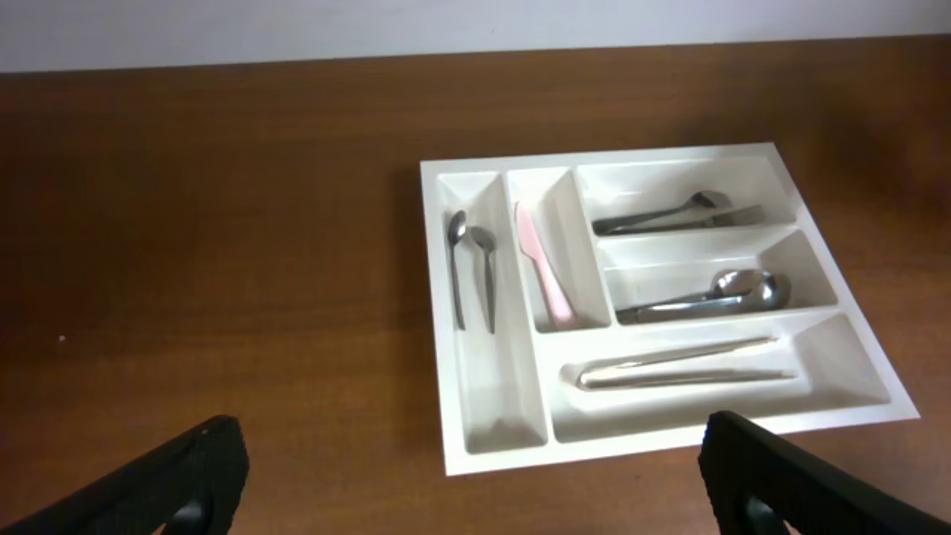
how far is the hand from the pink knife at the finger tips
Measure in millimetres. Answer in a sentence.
The distance from the fingertips to the pink knife is 430 millimeters.
